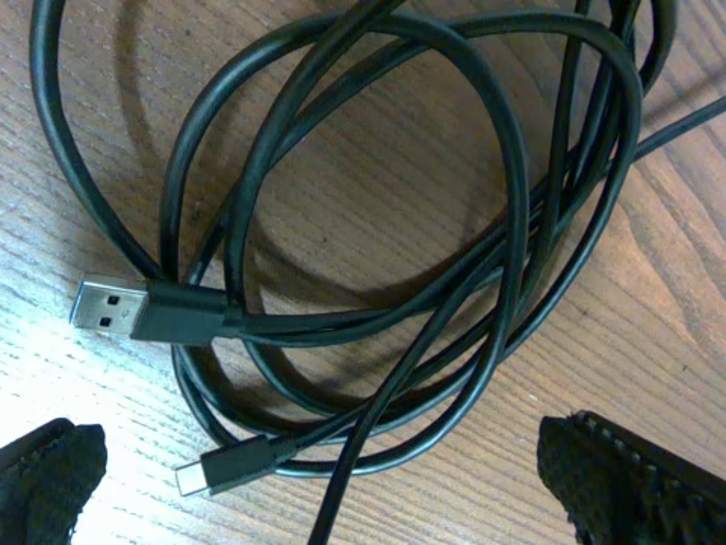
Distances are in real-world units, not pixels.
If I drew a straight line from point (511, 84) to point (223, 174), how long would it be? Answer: About 0.091 m apart.
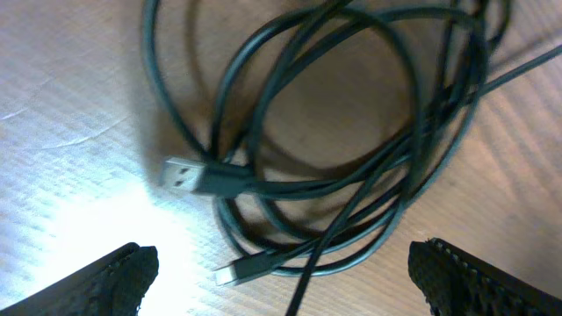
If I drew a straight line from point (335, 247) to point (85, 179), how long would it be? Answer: About 0.123 m apart.
